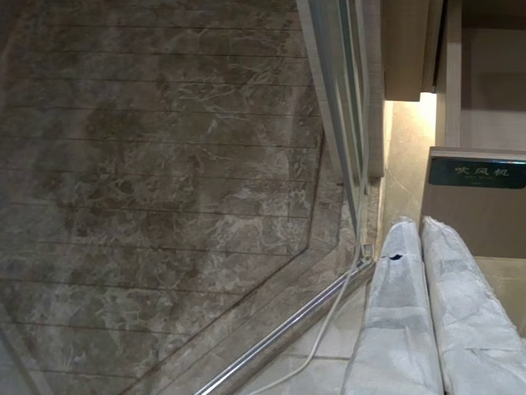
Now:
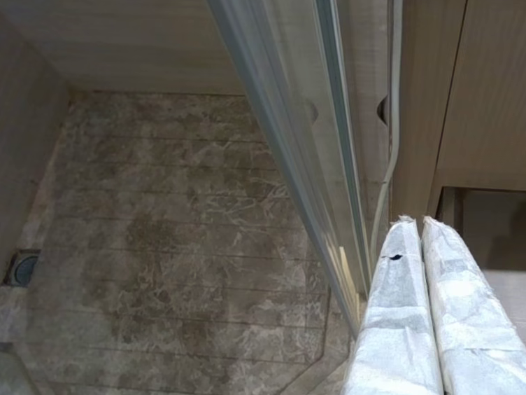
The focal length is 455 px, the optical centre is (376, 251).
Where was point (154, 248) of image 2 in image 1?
[118, 138]
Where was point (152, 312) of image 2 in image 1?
[113, 204]
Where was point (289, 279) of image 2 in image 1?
[271, 166]
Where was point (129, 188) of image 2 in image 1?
[92, 77]
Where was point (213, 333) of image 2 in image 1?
[182, 225]
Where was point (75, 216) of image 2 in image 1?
[29, 106]
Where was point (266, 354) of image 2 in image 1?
[242, 245]
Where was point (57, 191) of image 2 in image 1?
[10, 82]
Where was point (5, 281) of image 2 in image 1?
out of view
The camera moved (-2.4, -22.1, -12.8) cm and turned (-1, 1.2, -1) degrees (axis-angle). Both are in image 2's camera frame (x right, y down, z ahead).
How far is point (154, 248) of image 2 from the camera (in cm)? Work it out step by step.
Same point in image 1: (118, 138)
Lens distortion: small
Corrected for the turn = (118, 138) rotated by (1, -1.2, 1) degrees = (106, 123)
Shift in y = 123 - 248 = -125 px
Pixels from centre = 123 - 251 = -128 px
Depth = (focal length * move down - pixels from centre * move ahead) / shift = (455 * (-22.1) - (-128) * (-12.8)) / (-125) = (-10055.5 - 1638.4) / (-125) = -11693.9 / (-125) = 93.6 cm
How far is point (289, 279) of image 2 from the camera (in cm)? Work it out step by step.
Same point in image 1: (271, 166)
Lens distortion: small
Corrected for the turn = (271, 166) rotated by (1, -1.2, 1) degrees = (262, 155)
Shift in y = 155 - 279 = -124 px
Pixels from centre = 155 - 251 = -96 px
Depth = (focal length * move down - pixels from centre * move ahead) / shift = (455 * (-22.1) - (-96) * (-12.8)) / (-124) = (-10055.5 - 1228.8) / (-124) = -11284.3 / (-124) = 91.0 cm
